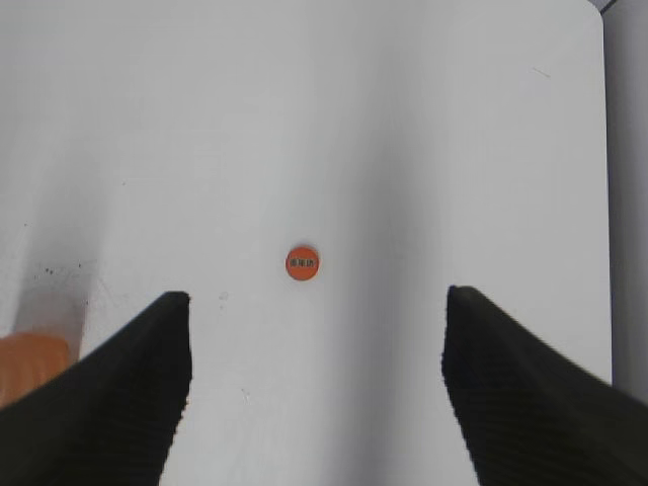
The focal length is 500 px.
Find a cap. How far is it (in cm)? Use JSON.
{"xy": [302, 264], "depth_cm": 43.3}
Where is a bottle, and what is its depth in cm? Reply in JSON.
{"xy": [31, 353], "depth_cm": 37.3}
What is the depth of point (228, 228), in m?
0.437
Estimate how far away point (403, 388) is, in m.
0.423
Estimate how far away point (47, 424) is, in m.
0.068
